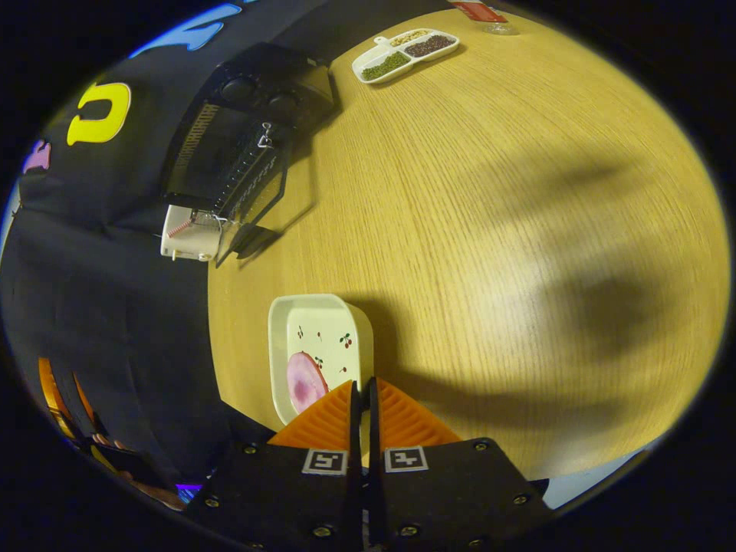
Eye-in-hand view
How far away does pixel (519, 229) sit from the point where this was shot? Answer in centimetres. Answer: I'd say 12.2 cm.
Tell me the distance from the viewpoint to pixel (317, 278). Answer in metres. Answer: Close to 0.246 m.
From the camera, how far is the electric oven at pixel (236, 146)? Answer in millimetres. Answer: Looks like 321 mm.
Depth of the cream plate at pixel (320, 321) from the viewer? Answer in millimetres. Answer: Depth: 201 mm.
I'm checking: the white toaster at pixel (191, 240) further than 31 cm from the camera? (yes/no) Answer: Yes.
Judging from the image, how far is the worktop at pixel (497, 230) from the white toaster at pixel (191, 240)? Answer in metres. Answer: 0.626 m
